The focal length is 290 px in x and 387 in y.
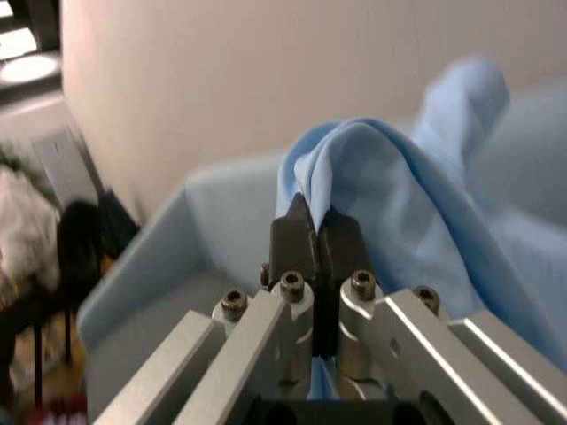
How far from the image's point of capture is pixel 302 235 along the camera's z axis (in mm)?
121

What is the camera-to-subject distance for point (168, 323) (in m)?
1.151

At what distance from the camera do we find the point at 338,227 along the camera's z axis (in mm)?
123

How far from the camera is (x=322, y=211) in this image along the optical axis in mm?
127

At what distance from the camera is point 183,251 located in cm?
136.2

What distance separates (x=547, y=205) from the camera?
0.380 metres

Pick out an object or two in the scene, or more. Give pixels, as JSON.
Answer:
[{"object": "blue cloth", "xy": [415, 186]}]
